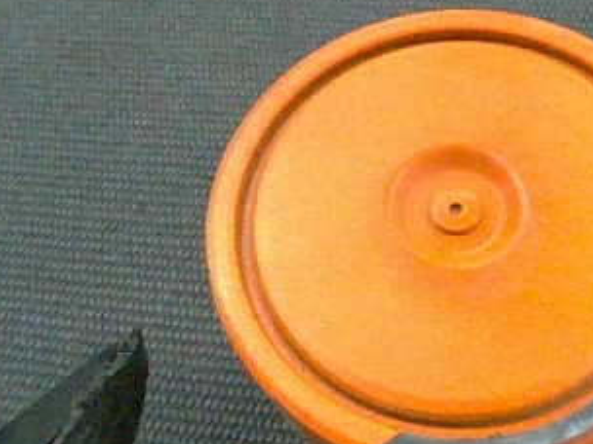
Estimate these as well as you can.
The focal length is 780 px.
- Okay, point <398, 119> versus point <65, 43>: which one's closer to the camera?
- The nearer one is point <398, 119>.
- What distance is there between point <123, 28> and point <65, 43>? Give it in millimeters.
- Roughly 15 mm.
- how far away is point <432, 343> from the camera in this shot
Give it in millimeters.
- Close to 67 mm.
